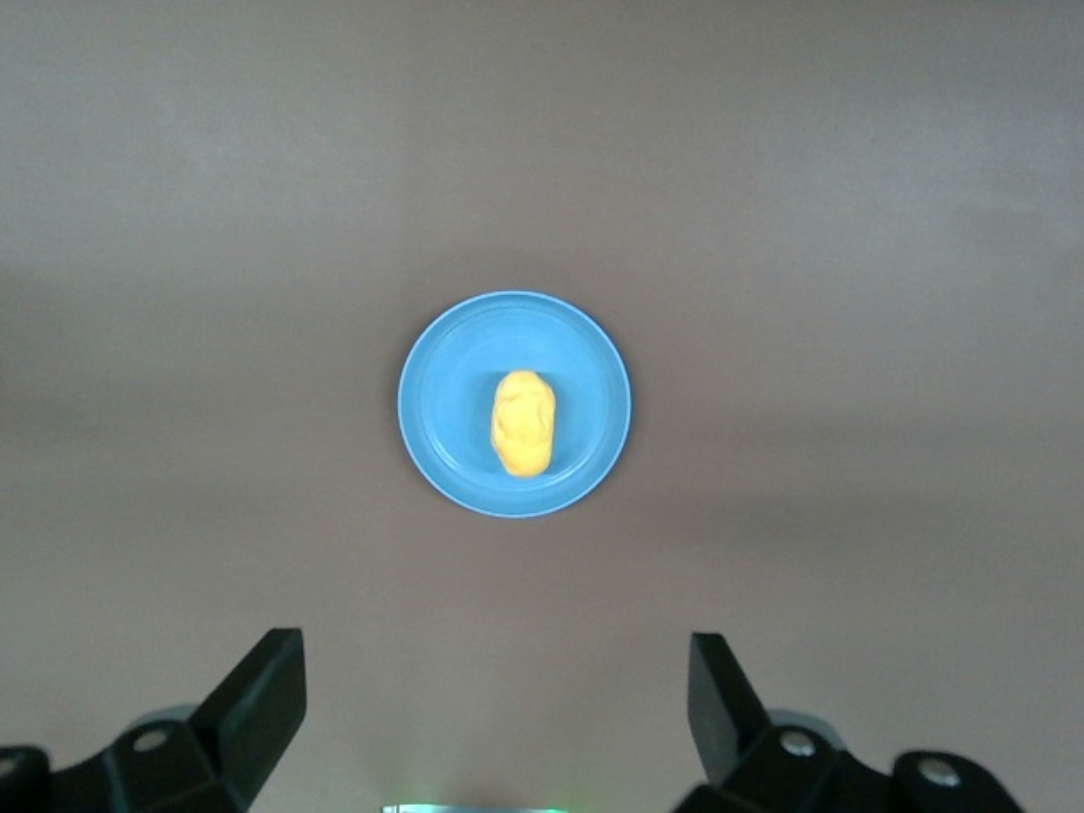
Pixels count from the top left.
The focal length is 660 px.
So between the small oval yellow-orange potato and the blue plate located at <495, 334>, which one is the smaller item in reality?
the small oval yellow-orange potato
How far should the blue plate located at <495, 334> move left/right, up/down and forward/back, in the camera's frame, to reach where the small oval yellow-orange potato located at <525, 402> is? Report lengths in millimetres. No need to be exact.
right 27 millimeters, down 59 millimeters, back 37 millimeters
